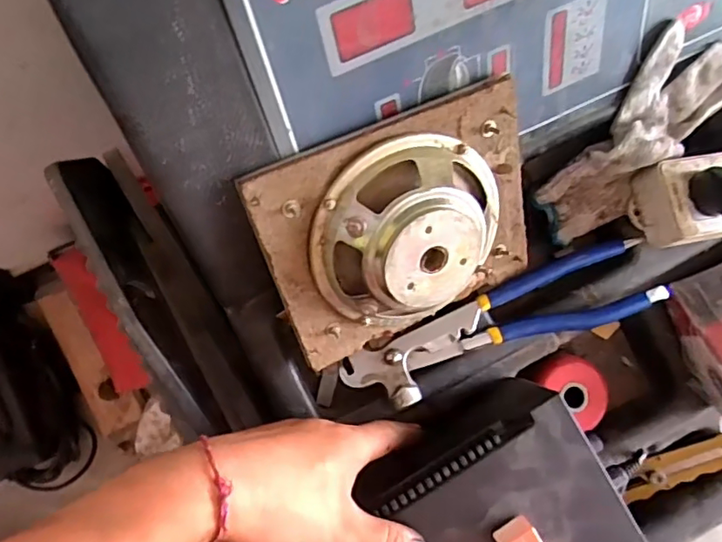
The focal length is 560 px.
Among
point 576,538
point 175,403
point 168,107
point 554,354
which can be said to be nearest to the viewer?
point 168,107

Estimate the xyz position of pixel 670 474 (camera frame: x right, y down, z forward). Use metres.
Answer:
(0.255, 0.168, 0.464)

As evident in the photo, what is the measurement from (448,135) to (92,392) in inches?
39.91

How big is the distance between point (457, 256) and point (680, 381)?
247 millimetres

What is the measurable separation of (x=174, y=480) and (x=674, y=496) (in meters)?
0.415

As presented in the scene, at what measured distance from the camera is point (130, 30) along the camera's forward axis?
0.235 meters

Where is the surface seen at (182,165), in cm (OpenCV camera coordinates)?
(-8.9, -5.2, 28.0)

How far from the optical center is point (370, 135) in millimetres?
306

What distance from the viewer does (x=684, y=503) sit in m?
0.459

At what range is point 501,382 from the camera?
413mm

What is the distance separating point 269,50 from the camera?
0.862ft

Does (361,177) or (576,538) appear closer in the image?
(361,177)

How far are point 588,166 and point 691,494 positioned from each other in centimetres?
28.8

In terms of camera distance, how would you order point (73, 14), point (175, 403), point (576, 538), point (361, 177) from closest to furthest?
point (73, 14) < point (361, 177) < point (576, 538) < point (175, 403)

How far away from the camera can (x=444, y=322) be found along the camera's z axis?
383 millimetres

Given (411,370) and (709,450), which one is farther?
(709,450)

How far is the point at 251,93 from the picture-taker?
0.271 metres

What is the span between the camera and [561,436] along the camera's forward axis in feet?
1.108

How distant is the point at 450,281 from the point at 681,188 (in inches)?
7.11

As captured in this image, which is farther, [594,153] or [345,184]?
[594,153]

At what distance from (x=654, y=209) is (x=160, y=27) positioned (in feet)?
1.088

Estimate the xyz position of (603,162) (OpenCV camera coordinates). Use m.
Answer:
(0.162, -0.072, 0.376)

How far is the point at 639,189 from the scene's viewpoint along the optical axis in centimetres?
40.1
